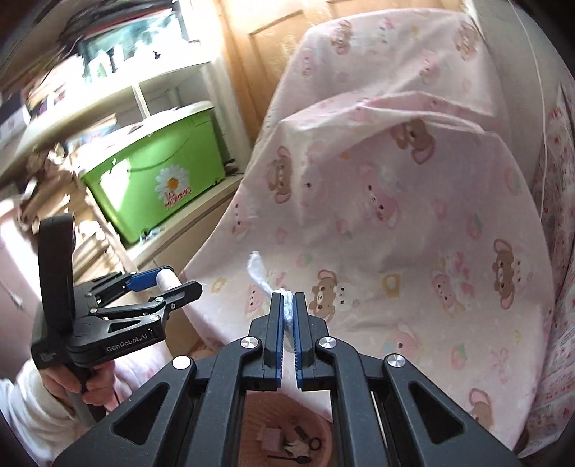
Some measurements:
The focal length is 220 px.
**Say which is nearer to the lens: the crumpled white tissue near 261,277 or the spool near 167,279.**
The crumpled white tissue.

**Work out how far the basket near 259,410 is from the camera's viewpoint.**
About 41.5 cm.

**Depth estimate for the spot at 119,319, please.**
About 12.2 cm.

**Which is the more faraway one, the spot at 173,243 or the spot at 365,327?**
The spot at 173,243.

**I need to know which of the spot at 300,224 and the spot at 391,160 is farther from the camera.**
The spot at 300,224.

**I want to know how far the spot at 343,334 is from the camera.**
About 23.1 cm.

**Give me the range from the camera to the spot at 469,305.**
About 20.1 cm.

